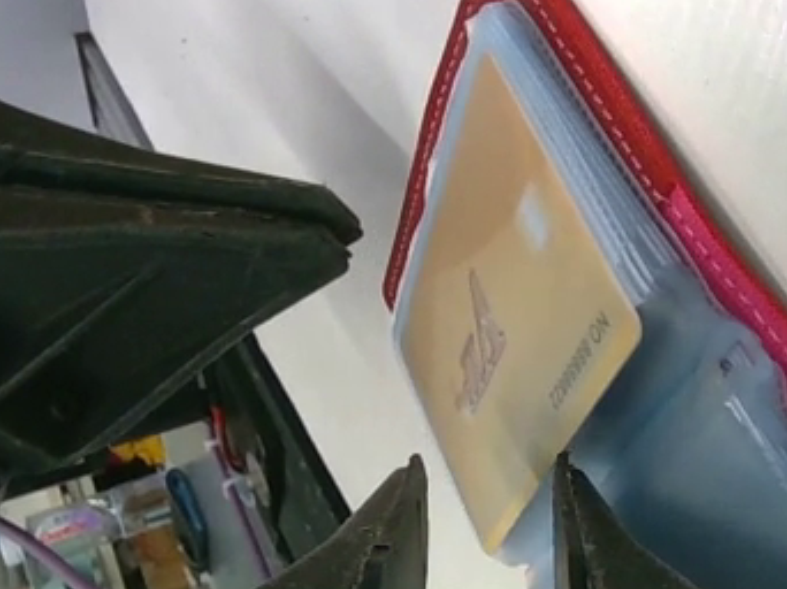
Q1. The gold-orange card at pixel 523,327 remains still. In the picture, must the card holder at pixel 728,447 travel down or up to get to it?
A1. Up.

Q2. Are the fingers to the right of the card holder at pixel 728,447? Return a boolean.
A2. False

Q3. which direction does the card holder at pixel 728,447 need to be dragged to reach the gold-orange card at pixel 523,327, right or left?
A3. Left.

